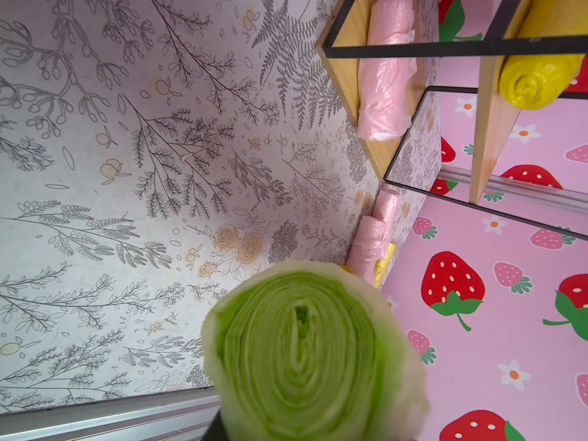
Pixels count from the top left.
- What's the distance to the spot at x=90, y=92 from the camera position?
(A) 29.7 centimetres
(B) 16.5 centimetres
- B
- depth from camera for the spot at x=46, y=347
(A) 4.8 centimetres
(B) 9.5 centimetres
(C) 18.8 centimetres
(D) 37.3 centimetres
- C
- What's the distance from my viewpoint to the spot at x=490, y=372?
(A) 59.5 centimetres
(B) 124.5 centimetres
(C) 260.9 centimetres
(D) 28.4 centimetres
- A
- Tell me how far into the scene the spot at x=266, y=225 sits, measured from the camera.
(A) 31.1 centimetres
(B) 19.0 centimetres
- A
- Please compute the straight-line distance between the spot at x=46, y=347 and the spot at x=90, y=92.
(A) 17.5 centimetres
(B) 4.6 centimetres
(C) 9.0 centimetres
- A
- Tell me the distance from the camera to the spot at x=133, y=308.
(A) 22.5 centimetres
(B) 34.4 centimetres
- A
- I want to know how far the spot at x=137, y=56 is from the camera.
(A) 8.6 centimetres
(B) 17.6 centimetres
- B
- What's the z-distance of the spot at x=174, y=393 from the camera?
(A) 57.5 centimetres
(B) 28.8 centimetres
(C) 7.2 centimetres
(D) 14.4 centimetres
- B
